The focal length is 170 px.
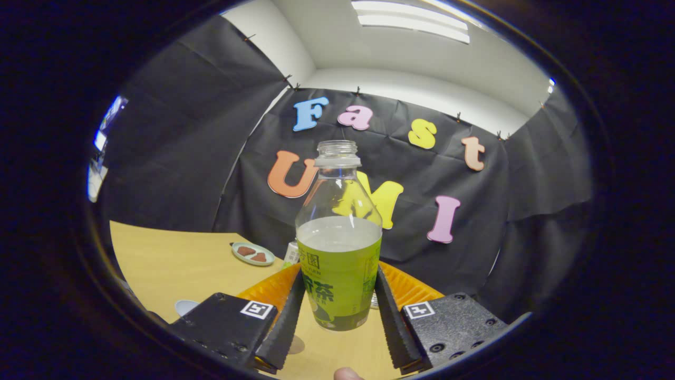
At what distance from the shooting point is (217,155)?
848mm

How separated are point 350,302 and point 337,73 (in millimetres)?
2025

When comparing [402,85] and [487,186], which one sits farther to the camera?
[402,85]

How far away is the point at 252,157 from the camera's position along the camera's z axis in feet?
3.29

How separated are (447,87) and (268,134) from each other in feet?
5.74

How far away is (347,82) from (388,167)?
114.3 cm

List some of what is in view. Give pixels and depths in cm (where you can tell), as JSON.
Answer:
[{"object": "orange ribbed dish", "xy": [268, 289], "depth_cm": 8.8}, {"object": "green saucer", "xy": [253, 254], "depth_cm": 64.7}, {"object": "small can", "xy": [291, 253], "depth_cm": 58.0}, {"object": "yellow table", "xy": [174, 258]}]

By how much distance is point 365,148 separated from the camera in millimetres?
944

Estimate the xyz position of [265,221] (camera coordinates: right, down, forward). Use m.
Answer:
(-0.431, 0.184, 0.874)

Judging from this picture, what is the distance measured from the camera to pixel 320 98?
1.10 metres

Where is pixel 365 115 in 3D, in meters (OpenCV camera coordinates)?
(0.154, -0.589, 1.003)

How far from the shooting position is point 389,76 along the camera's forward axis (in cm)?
125.0

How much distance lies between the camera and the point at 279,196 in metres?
0.92

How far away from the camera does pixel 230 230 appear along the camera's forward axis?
0.89m

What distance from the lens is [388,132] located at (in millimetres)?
948

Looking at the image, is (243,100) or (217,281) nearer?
(217,281)

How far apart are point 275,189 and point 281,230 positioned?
0.27 meters
